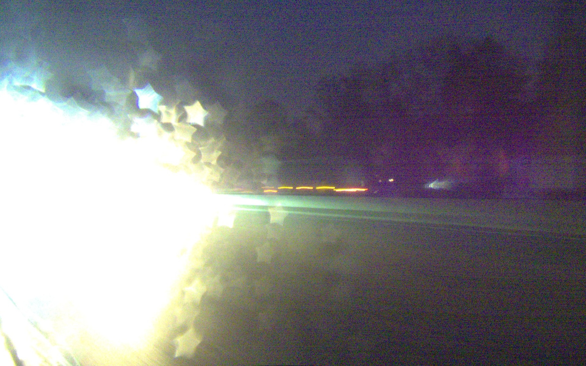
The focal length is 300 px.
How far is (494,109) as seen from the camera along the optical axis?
4713 cm

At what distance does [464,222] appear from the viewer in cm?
1054

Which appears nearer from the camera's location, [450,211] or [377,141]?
[450,211]

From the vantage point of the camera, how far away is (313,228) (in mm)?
10450

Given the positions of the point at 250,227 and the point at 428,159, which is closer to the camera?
the point at 250,227

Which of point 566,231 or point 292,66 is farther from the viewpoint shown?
point 566,231

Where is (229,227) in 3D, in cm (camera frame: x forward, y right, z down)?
(1105, -216, 162)

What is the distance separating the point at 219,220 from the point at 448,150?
34.4 metres

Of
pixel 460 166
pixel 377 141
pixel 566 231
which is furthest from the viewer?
pixel 377 141

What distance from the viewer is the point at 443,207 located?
11.1 metres

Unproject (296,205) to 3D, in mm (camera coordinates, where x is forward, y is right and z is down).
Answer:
(15967, 398, 1210)

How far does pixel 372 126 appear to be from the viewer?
2345 inches

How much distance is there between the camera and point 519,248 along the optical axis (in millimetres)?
6795

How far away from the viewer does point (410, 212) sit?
11.9m

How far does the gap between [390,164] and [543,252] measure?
125ft

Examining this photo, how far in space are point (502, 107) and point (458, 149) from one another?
653 inches

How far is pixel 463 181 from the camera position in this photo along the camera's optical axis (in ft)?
114

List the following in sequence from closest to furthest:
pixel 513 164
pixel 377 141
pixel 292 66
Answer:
1. pixel 292 66
2. pixel 513 164
3. pixel 377 141

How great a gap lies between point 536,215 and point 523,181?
26.9m

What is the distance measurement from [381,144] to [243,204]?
34.1m

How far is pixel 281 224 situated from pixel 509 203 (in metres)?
7.75

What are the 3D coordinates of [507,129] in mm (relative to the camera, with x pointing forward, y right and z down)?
(38050, 27337, -6373)

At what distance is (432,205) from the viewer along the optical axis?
37.6 feet
